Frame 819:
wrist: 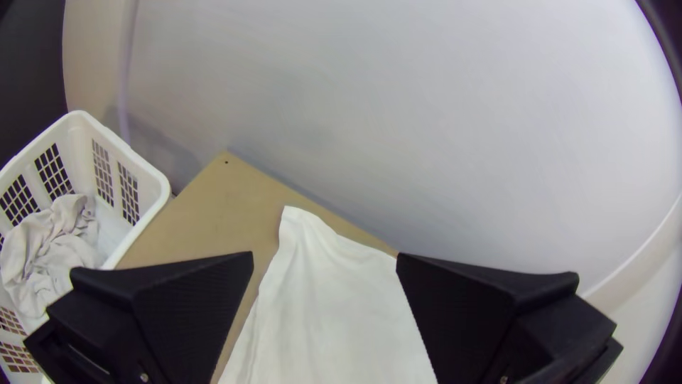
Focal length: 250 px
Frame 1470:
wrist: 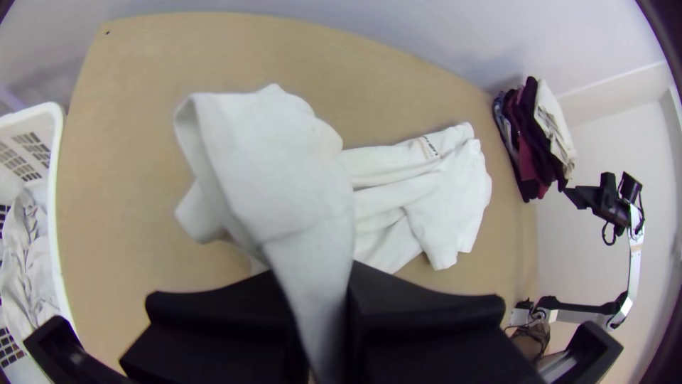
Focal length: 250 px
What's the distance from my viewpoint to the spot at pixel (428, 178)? 33.4 cm
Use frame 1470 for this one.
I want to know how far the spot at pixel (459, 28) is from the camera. 38.9 cm
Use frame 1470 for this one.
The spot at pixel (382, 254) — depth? 30.3 cm
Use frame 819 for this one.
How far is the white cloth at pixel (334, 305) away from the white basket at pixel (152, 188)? 39.3 cm
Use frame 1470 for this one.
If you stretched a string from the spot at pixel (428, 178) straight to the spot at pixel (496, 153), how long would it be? 38.0 cm
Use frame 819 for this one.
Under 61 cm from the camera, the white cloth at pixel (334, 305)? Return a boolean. true
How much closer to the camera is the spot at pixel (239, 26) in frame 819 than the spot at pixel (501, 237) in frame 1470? 14.5 cm
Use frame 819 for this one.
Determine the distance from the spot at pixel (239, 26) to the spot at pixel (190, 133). 30.5 cm
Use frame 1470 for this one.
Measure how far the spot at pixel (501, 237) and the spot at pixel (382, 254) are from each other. 41.4 cm
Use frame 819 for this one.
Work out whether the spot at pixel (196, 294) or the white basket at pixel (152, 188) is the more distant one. the white basket at pixel (152, 188)
